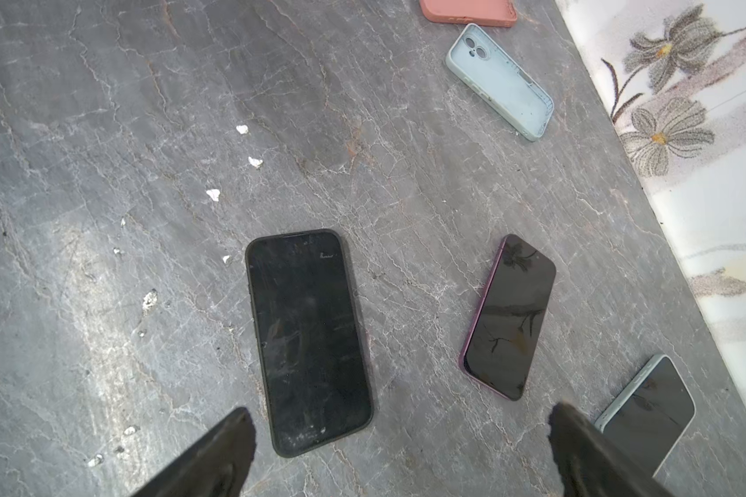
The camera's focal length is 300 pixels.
<question>Suppose a straight sweep across the picture passes the black-screened phone at x=305, y=321 and then the purple-edged phone at x=496, y=356. Does it end on the left or right side?
1) left
2) right</question>
<answer>2</answer>
<question>Sweeping your eyes across from the right edge, would the purple-edged phone at x=496, y=356 be seen after or before the midpoint?
1) before
2) after</question>
<answer>1</answer>
